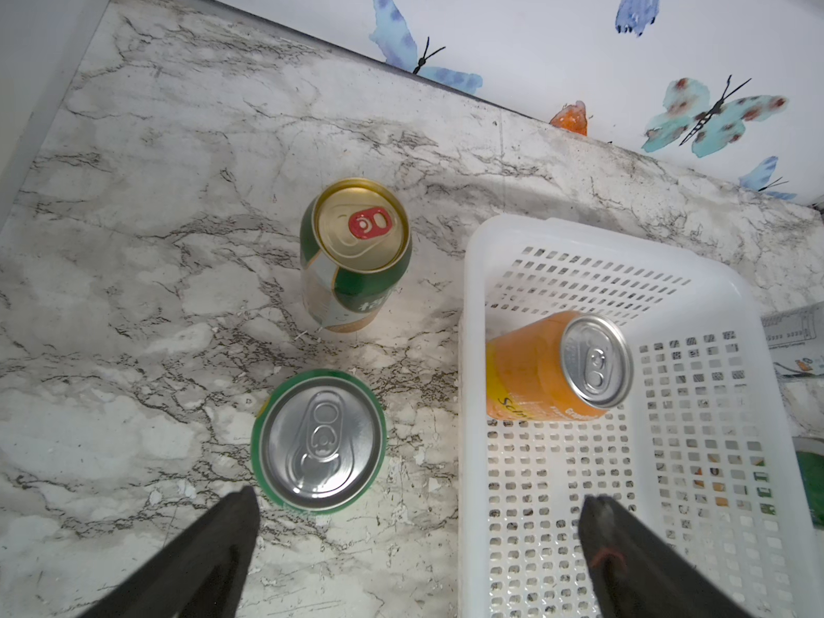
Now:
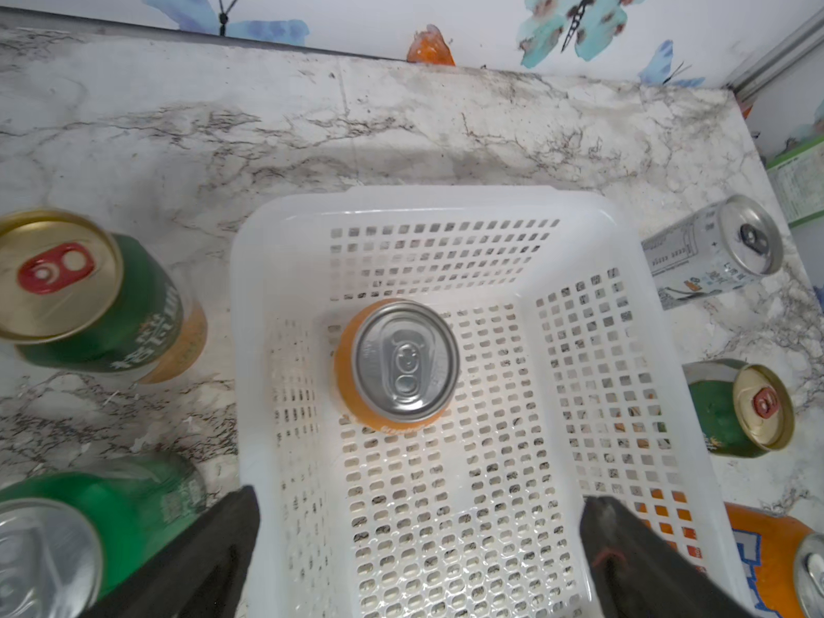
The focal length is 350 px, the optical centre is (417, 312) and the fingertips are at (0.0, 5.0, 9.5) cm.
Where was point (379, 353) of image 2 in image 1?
[577, 349]
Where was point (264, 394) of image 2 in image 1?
[483, 360]
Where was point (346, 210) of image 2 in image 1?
[542, 234]
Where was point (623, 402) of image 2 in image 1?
[723, 450]
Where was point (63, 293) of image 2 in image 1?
[371, 242]
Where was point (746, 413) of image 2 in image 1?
out of view
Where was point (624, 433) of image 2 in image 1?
[720, 478]
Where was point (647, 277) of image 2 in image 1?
[763, 347]
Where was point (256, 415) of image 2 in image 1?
[479, 374]
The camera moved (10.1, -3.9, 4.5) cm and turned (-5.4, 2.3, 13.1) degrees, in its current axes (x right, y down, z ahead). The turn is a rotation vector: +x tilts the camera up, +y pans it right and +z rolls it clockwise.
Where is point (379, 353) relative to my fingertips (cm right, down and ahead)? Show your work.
Match in image 1: (577, 349)
Lens distortion: small
Without the rotation = (577, 349) rotated by (5.4, -2.3, -13.1) degrees = (561, 281)
Parallax in x = 561 - 379 = 182 px
Pixels from centre = 561 - 417 = 144 px
Depth = (focal length · move right - pixels from centre · move ahead) / parallax = (350 · 10.1 - 144 · 4.5) / 182 = (3535 - 648) / 182 = 2887 / 182 = 15.9 cm
Right of the camera ≈ -1.8 cm
Down from the camera ≈ 1.7 cm
From the fingertips = (right, down, depth) - fingertips = (-1.8, 1.7, 15.9) - (0.0, 5.0, 9.5) = (-1.8, -3.3, 6.4) cm
Between the fingers? no
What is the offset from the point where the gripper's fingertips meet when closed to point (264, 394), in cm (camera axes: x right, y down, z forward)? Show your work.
Match in image 1: (483, 360)
Lens distortion: small
Without the rotation = (483, 360) rotated by (5.4, -2.3, -13.1) degrees = (474, 312)
Parallax in x = 474 - 264 = 210 px
Pixels from centre = 474 - 417 = 57 px
Depth = (focal length · move right - pixels from centre · move ahead) / parallax = (350 · 10.1 - 57 · 4.5) / 210 = (3535 - 256.5) / 210 = 3278.5 / 210 = 15.6 cm
Right of the camera ≈ -6.9 cm
Down from the camera ≈ 3.4 cm
From the fingertips = (right, down, depth) - fingertips = (-6.9, 3.4, 15.6) - (0.0, 5.0, 9.5) = (-6.9, -1.6, 6.1) cm
Between the fingers? no
